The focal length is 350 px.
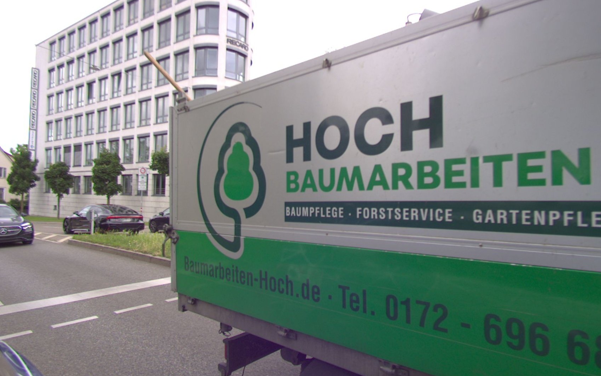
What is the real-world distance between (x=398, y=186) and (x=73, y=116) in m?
50.7

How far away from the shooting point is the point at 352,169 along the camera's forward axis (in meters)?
1.38

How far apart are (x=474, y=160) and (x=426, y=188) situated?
22cm

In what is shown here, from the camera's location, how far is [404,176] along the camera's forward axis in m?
1.23

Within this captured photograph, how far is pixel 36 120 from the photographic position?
4889 centimetres

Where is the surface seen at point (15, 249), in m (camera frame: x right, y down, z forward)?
(-9.14, 1.91, 11.43)

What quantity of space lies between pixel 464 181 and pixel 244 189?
133cm

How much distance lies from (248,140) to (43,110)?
5840 cm

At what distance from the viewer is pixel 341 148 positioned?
1544 mm

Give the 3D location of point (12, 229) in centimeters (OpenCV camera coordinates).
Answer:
(-1047, 146, 1301)

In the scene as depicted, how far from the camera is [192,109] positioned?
2.00m

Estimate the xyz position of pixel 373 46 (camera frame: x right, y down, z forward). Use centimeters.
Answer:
(28, -52, 134)

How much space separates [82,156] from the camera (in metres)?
41.1

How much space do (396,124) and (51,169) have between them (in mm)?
54961

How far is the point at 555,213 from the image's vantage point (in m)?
1.02

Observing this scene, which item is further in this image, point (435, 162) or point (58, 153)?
point (58, 153)

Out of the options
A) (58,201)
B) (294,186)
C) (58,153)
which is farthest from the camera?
(58,153)

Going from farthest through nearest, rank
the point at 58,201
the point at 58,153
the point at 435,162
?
the point at 58,153 > the point at 58,201 > the point at 435,162

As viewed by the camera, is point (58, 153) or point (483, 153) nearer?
point (483, 153)

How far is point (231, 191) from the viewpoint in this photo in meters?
2.15

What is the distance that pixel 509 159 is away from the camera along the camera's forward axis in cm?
110

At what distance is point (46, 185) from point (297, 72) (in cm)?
5662

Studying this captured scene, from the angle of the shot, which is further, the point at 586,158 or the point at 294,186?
the point at 294,186
